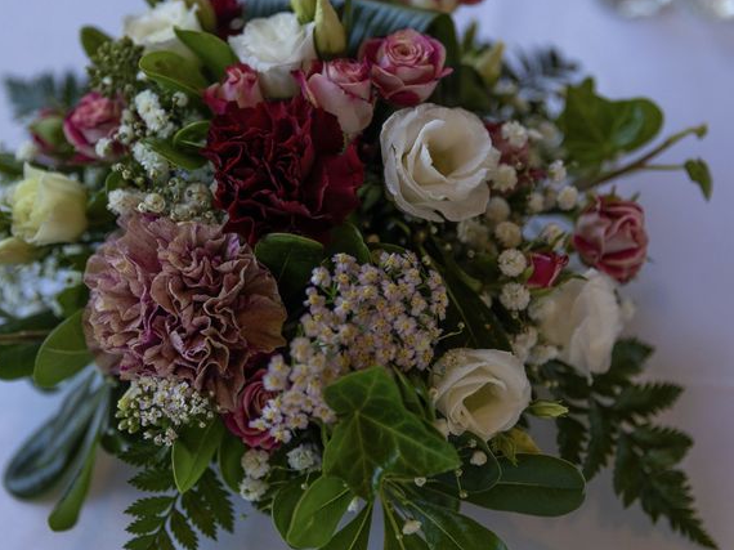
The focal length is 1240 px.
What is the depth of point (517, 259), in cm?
47.8
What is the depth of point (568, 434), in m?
0.509
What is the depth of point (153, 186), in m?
0.479
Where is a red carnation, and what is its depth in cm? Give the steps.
Position in the image: (282, 169)
Edge pixels: (207, 138), (358, 201)
Size in the image = √((358 - 207)² + (201 - 138)²) = 164 px
True size ≈ 5.9 cm
Depth = focal length · true size / size in the image = 1240 · 5.9 / 164 = 44.6 cm
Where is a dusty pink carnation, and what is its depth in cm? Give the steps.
Position in the image: (182, 305)
Edge pixels: (86, 269), (282, 344)
Size in the image = √((282 - 86)² + (344 - 269)²) = 210 px
True size ≈ 7.5 cm
Depth = focal length · true size / size in the image = 1240 · 7.5 / 210 = 44.3 cm
